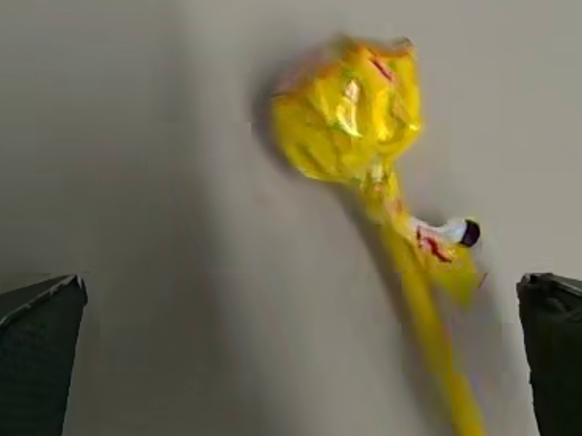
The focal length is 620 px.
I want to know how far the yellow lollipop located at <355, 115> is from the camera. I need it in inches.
~4.1 inches
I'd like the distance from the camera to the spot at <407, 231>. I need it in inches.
~4.4 inches
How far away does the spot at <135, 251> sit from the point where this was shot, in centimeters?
~10.5 centimeters
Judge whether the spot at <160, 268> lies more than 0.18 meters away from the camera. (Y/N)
N
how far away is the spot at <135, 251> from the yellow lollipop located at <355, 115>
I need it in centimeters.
~4.4 centimeters
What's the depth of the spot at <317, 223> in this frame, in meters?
~0.115 meters
